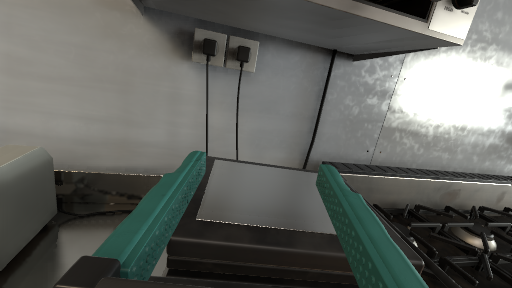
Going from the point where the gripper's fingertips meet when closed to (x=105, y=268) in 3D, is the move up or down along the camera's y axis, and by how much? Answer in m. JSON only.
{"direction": "down", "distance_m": 0.018}

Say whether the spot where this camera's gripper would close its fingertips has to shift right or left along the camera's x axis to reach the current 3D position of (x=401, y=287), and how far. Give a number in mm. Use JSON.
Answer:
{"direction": "right", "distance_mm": 42}

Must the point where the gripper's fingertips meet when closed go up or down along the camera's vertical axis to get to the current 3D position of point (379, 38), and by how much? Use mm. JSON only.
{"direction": "up", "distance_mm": 244}

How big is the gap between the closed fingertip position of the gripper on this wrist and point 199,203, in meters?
0.235

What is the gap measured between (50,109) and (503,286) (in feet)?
4.185

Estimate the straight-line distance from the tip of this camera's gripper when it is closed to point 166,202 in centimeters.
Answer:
7.8

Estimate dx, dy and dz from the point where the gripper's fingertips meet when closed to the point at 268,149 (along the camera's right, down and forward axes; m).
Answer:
(0.039, 0.001, 0.619)

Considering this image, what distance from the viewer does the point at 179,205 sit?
4.47 inches

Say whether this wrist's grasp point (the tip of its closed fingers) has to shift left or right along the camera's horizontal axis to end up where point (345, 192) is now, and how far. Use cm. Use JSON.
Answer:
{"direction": "right", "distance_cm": 4.5}

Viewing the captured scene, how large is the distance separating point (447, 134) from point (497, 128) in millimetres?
275

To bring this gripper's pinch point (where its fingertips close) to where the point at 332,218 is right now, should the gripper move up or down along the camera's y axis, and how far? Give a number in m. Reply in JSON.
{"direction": "down", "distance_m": 0.024}

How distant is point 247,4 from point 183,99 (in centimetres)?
34.4

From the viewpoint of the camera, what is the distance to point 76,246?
0.524m

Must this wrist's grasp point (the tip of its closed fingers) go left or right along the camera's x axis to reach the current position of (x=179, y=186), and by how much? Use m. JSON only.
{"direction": "left", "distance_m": 0.043}

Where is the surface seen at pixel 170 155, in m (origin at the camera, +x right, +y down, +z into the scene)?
(-0.265, 0.036, 0.715)

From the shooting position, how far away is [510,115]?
100.6 centimetres

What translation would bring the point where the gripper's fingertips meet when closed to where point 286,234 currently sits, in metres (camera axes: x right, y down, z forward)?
(0.039, 0.112, 0.162)

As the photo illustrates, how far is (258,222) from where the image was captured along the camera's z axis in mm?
341

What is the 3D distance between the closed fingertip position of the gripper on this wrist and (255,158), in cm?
61.9

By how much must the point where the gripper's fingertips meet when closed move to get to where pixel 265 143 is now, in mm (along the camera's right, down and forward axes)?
(28, -19, 610)
